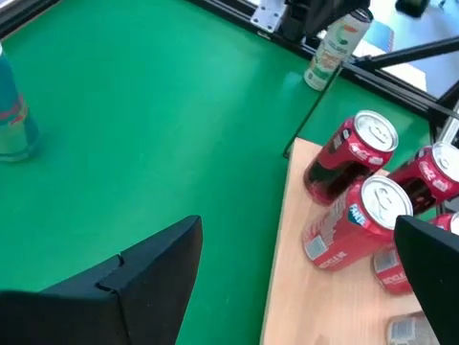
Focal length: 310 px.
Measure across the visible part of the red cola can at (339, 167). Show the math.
Physical span ≈ 12.9 cm
Edges: (311, 196), (387, 120)
Apparent span = √((387 - 311)² + (196 - 120)²) = 107 px
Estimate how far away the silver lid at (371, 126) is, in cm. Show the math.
Physical span ≈ 5.6 cm
Edges: (357, 112), (394, 149)
Apparent span = √((394 - 357)² + (149 - 112)²) = 52 px
Distance = focal length × physical span / apparent span = 310 × 5.6 / 52 = 33.4 cm
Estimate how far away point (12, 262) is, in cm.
30.0
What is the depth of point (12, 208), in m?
0.323
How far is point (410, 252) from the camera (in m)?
0.096
